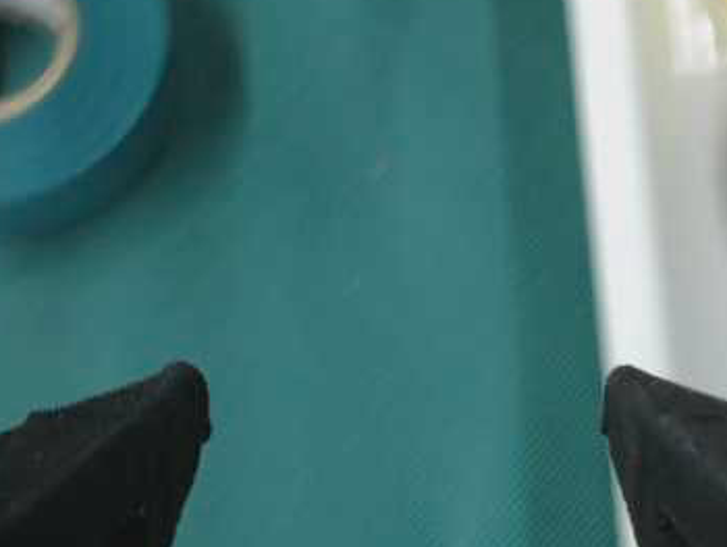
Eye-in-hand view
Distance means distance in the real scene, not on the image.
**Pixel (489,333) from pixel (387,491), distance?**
It's about 38 mm.

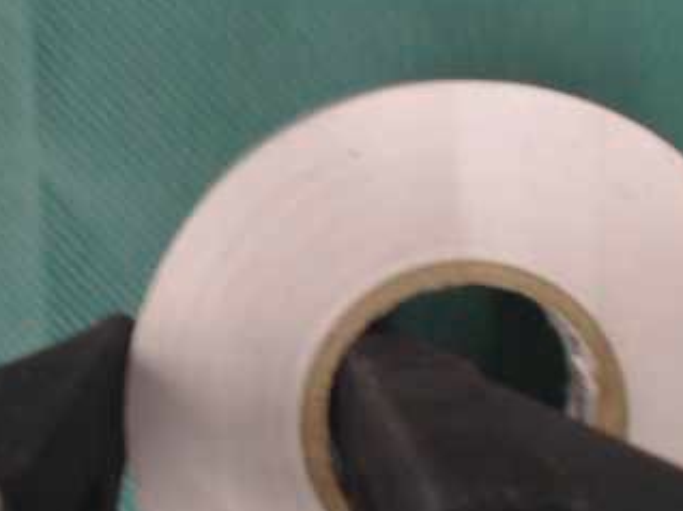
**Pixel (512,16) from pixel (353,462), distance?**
It's about 74 mm.

